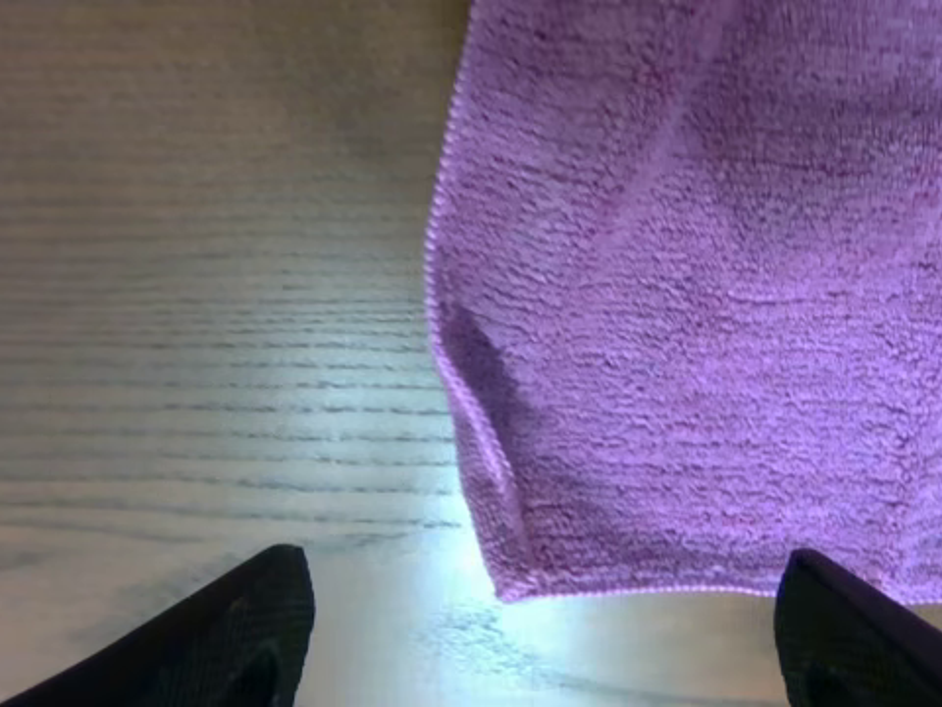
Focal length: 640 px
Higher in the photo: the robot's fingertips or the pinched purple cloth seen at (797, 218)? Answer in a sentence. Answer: The pinched purple cloth seen at (797, 218) is higher in the photo.
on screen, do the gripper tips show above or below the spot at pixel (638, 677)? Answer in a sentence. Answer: In the 2D image, the gripper tips are above the spot at pixel (638, 677).
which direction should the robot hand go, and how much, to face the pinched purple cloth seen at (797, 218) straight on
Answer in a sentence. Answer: The sideways and vertical offset from the gripper's axis to the pinched purple cloth is 6.3 cm to the right and 3.4 cm up.
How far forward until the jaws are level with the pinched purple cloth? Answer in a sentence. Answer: Along the tool axis, the pinched purple cloth sits beyond the tool tip by 8.1 cm.
